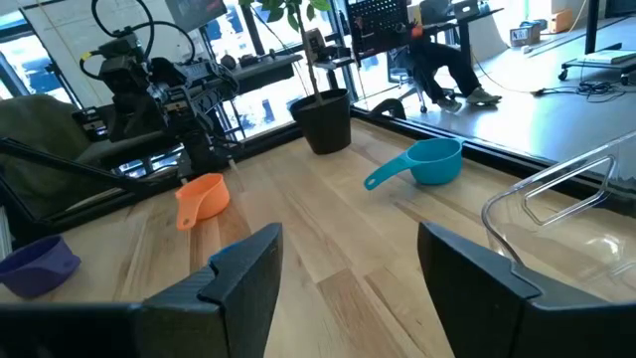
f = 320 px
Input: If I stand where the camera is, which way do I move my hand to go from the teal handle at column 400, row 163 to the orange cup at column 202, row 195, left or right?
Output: left
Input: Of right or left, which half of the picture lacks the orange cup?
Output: right
